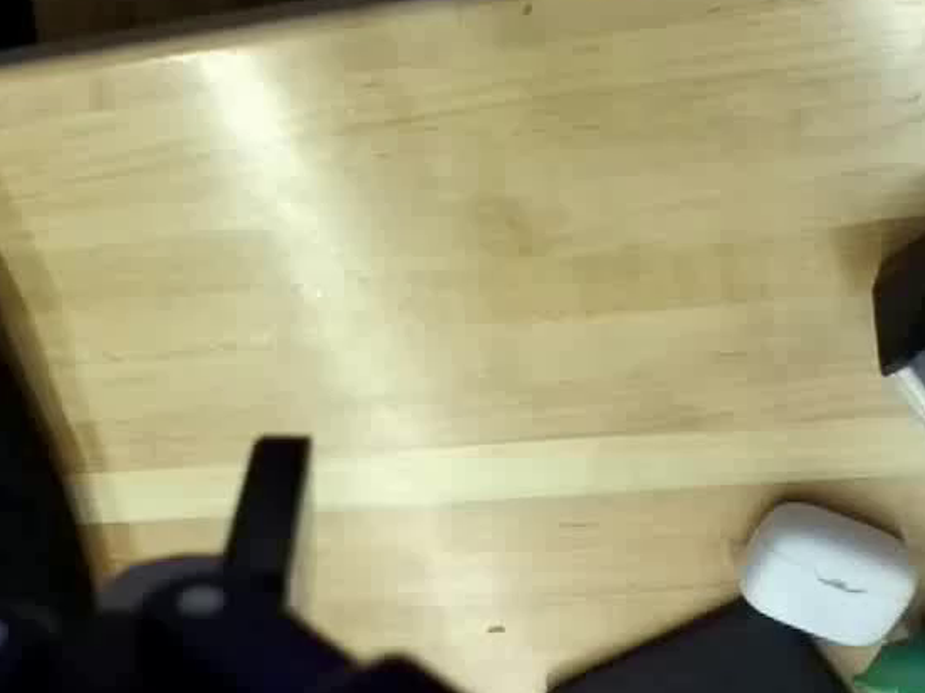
* **width of the small white case at <828, 573> in scene:** 6.6 centimetres
* **the small white case at <828, 573> distance from lens:** 47.0 centimetres
